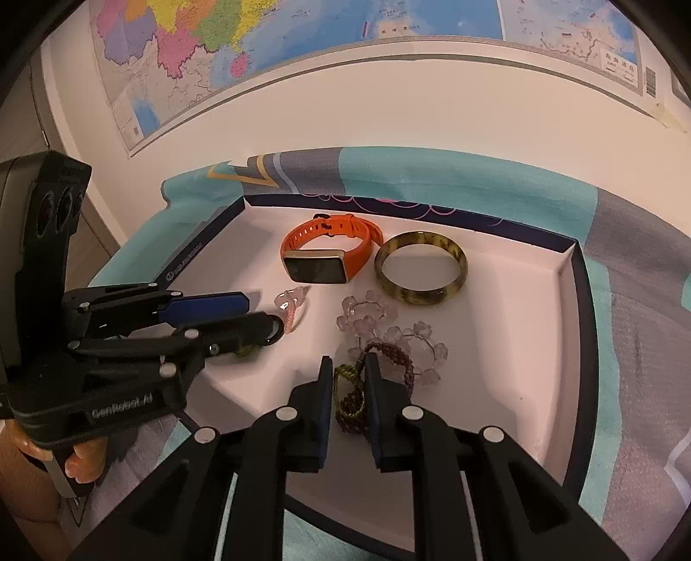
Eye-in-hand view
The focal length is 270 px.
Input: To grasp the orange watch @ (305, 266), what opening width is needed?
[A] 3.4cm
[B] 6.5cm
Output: [B] 6.5cm
